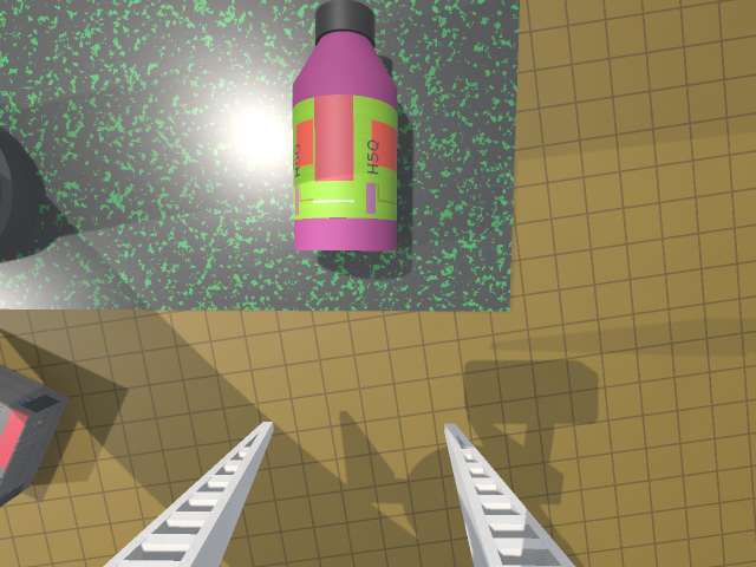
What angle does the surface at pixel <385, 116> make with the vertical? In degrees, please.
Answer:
39°.
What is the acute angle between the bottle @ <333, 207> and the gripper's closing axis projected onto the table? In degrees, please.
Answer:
90°.
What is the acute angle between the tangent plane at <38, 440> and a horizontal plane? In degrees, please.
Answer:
90°.
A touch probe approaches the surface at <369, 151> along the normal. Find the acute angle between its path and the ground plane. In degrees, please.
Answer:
61°.
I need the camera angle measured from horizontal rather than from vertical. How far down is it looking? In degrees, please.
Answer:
85°.
